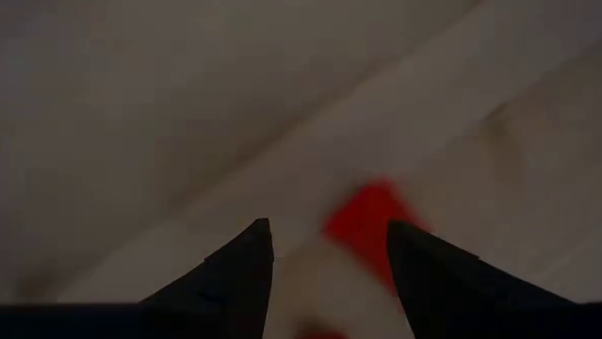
i need the depth for the surface at 237,21
143 mm
Along the viewing direction, how far away is the surface at 37,276?
150 mm
Tell me how far into the scene the surface at 586,72 sits, measured from the camera.
164 mm
Could you tell me how far apart the surface at 306,212 and the surface at 28,132 really are?
127 mm
Checking: how far is the surface at 306,212 from my camera right now?
159 mm
What depth would a depth sensor at the camera report for the surface at 28,132?
141 mm
Please tell me the depth of the surface at 260,19 as seen from the camera.
144 mm
Tell me how far into the scene the surface at 316,271 sits, measured from the camera.
164 mm
